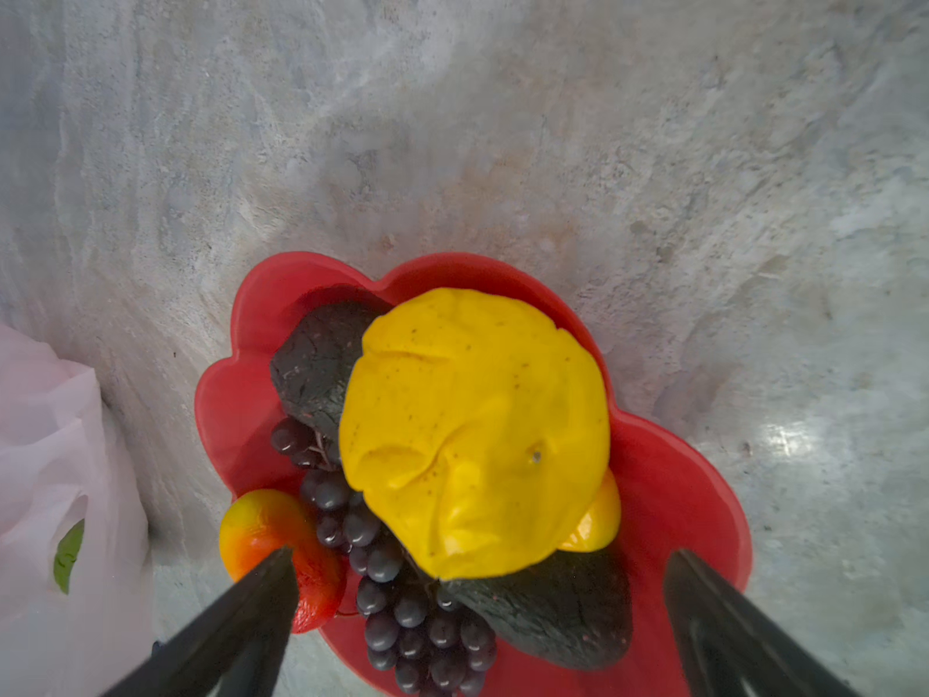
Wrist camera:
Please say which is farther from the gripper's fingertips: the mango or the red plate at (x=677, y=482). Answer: mango
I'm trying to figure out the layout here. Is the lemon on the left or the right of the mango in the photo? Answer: right
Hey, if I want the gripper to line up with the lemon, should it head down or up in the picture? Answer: up
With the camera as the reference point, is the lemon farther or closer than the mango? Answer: closer
